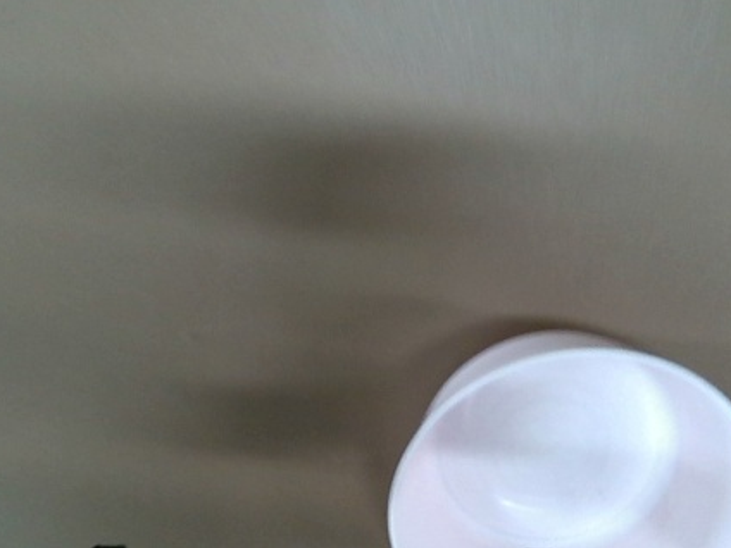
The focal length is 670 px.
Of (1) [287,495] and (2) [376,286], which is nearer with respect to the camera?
(2) [376,286]

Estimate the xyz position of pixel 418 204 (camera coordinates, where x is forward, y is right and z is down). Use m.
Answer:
(0.233, 0.018, -0.024)

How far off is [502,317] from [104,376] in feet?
0.51

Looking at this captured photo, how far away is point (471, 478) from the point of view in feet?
0.85

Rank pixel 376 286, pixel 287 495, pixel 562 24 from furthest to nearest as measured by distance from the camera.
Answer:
pixel 287 495 > pixel 376 286 > pixel 562 24

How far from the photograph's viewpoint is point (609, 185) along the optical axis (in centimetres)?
22.8

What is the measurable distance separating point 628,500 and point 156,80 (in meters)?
0.24

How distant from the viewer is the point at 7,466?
27.4cm

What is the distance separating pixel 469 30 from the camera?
0.22 meters

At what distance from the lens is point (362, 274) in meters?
0.24

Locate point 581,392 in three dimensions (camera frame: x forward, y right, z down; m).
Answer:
(0.247, 0.081, 0.044)

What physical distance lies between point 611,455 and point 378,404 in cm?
9.3

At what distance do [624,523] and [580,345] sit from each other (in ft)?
0.30

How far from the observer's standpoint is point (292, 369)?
0.25 meters

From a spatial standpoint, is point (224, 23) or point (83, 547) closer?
point (224, 23)

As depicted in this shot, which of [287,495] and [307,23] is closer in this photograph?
[307,23]

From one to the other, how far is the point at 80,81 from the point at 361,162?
0.323 feet

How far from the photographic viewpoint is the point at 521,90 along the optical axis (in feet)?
0.72

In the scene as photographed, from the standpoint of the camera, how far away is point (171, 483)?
27.2cm

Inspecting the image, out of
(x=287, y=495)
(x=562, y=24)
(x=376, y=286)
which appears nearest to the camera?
(x=562, y=24)

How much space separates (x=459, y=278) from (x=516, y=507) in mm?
99

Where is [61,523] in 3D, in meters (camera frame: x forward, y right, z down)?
(0.281, -0.131, 0.107)

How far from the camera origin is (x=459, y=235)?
0.772 feet
